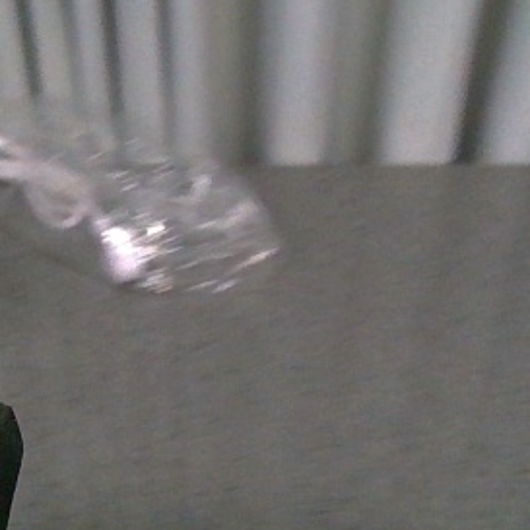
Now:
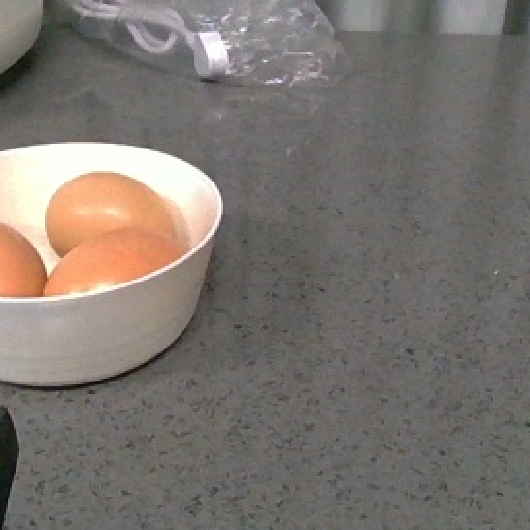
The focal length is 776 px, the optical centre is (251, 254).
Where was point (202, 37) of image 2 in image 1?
[113, 235]
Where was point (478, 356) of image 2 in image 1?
out of view
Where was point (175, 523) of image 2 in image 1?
out of view
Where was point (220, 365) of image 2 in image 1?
out of view
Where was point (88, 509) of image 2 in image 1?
out of view
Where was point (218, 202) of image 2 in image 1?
out of view
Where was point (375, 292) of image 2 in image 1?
out of view
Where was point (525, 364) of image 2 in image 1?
out of view
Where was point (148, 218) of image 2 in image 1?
out of view
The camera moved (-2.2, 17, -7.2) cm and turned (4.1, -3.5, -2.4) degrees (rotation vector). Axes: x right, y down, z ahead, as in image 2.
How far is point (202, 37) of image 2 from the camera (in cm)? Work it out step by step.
Match in image 1: (113, 235)
Lens distortion: small
With the camera's turn undone = (113, 235) rotated by (-4.1, 3.5, 2.4) degrees = (161, 286)
Disparity in y = 286 - 37 = 249 px
Pixels from centre = 286 - 254 = 32 px
Depth = (focal length × move down - pixels from centre × move ahead) / disparity = (776 × 17 - 32 × (-7.2)) / 249 = (13192 - (-230.4)) / 249 = 13422.4 / 249 = 53.9 cm
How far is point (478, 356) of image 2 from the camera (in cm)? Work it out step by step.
Match in image 1: out of view, so can't triangulate
Estimated depth ≈ 28.5 cm
